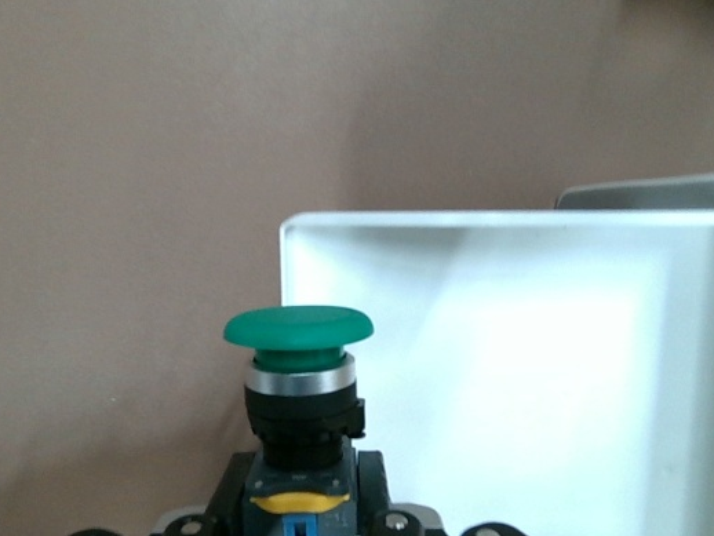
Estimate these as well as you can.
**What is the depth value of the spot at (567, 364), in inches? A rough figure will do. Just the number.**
10

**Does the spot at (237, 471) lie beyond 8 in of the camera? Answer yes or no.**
No.

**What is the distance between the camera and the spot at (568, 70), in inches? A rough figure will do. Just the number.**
12

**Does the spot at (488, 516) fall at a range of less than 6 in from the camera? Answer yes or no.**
No.

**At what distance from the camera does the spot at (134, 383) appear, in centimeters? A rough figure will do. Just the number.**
32

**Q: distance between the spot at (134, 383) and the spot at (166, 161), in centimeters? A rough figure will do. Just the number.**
13

